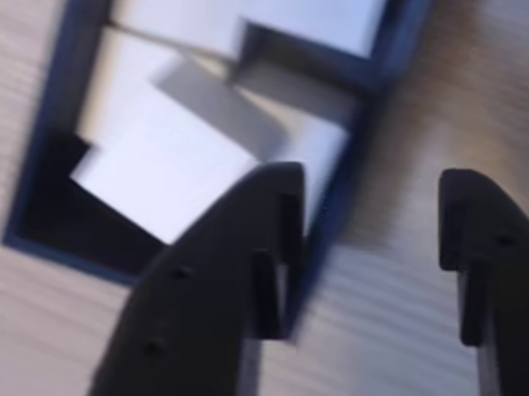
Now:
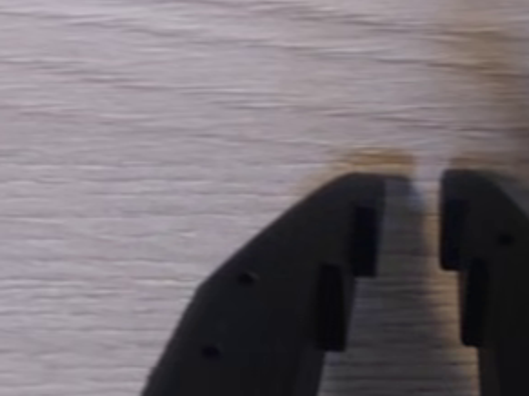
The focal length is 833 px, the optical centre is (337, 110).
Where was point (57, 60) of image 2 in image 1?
out of view
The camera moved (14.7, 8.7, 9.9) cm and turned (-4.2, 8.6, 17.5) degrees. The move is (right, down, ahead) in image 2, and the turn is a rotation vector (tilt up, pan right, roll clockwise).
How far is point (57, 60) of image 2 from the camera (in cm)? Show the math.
In image 1: out of view, so can't triangulate
Estimated depth ≈ 12.0 cm
